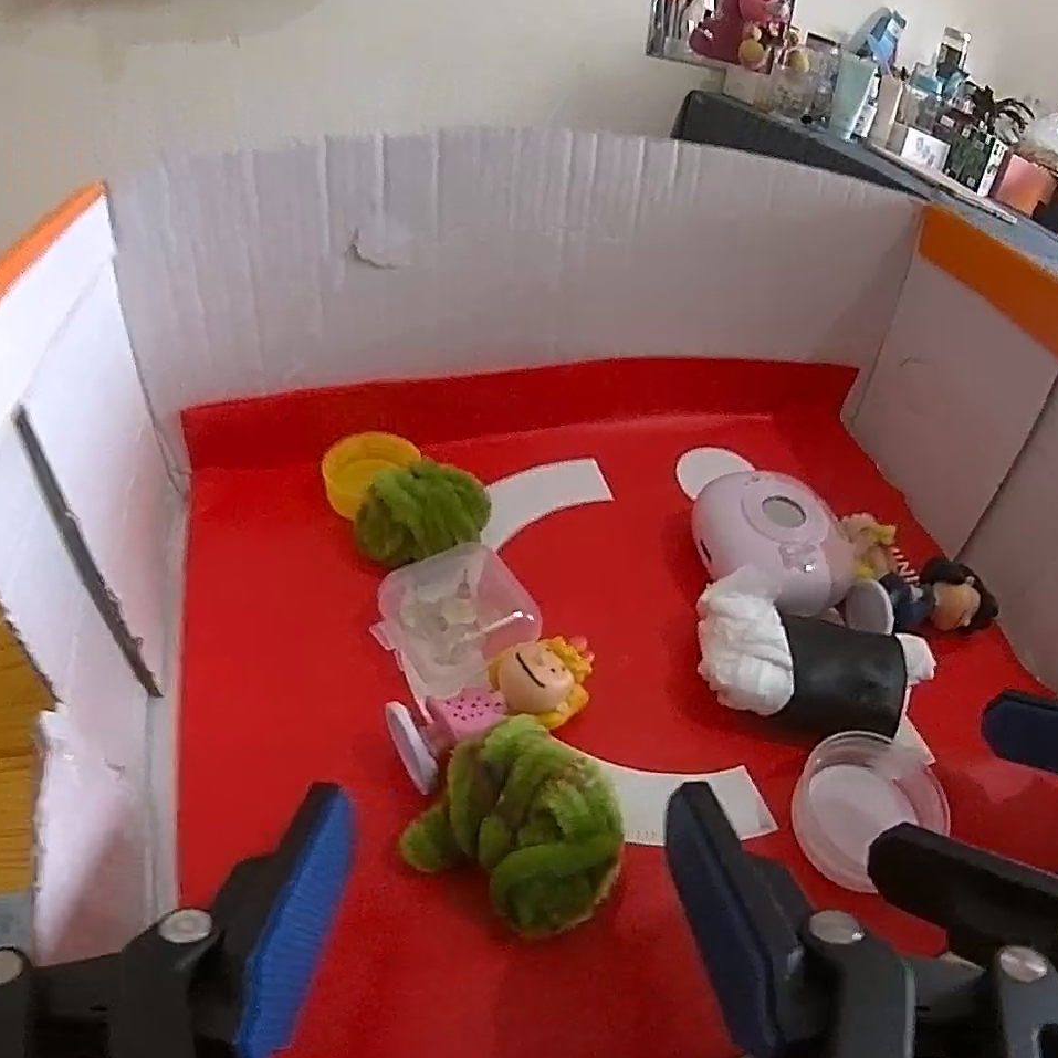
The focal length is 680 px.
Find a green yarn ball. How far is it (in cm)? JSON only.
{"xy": [525, 836], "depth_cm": 11.8}
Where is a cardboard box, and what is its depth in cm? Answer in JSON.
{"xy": [531, 233], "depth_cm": 18.2}
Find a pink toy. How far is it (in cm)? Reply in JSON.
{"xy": [774, 537], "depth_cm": 17.9}
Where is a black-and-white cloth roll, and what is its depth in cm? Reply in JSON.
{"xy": [807, 670], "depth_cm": 15.5}
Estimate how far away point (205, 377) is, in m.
0.18
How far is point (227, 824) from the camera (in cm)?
13.9
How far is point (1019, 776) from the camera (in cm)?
15.1
